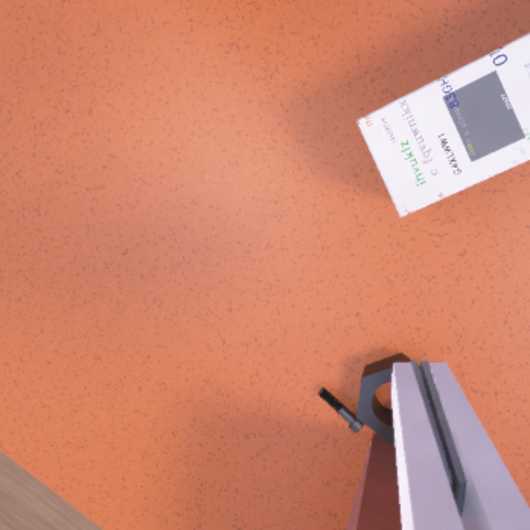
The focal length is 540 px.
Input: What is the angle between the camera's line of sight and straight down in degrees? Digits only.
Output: 19
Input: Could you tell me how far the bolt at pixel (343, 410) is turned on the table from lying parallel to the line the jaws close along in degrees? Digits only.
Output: 41
